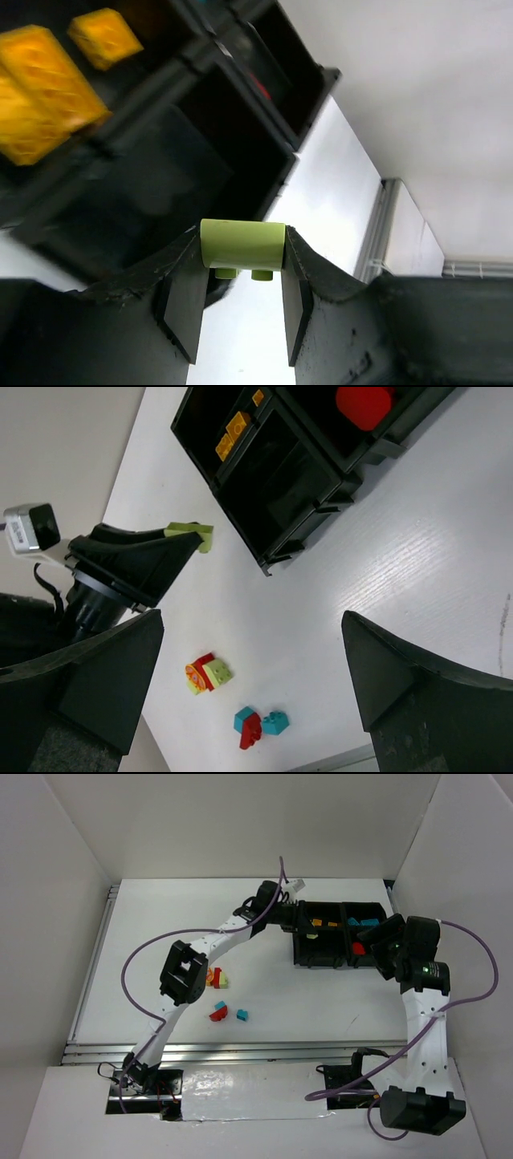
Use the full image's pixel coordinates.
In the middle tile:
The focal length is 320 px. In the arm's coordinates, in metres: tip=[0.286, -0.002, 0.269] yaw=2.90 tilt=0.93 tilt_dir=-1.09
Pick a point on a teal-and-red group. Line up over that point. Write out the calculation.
Teal-and-red group: at (260, 724)
Where the gripper would land: (419, 555)
Error right in the image ≈ -0.203 m
Error up in the image ≈ -0.294 m
Image right, in the arm's axes = (cos(yaw), sin(yaw)) = (cos(2.90), sin(2.90)) = (-0.971, 0.239)
Image up, in the arm's axes = (-sin(yaw), cos(yaw)) = (-0.239, -0.971)
Move = error right · image right + error up · image up = -0.203 · (-0.971, 0.239) + (-0.294) · (-0.239, -0.971) = (0.267, 0.237) m
Target = tip + move = (0.286, -0.002) + (0.267, 0.237) = (0.553, 0.235) m
Distance to move = √(0.267² + 0.237²) = 0.357 m
Already lined up (within 0.02 m)? 0.357 ≥ 0.02, so no
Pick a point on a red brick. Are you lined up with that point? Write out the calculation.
Red brick: at (365, 405)
Where the gripper would land: (419, 555)
Error right in the image ≈ -0.050 m
Error up in the image ≈ 0.146 m
Image right, in the arm's axes = (cos(yaw), sin(yaw)) = (cos(2.90), sin(2.90)) = (-0.971, 0.239)
Image up, in the arm's axes = (-sin(yaw), cos(yaw)) = (-0.239, -0.971)
Move = error right · image right + error up · image up = -0.050 · (-0.971, 0.239) + 0.146 · (-0.239, -0.971) = (0.014, -0.154) m
Target = tip + move = (0.286, -0.002) + (0.014, -0.154) = (0.300, -0.156) m
Distance to move = √(0.014² + (-0.154)²) = 0.155 m
Lined up (within 0.02 m)? 0.155 ≥ 0.02, so no
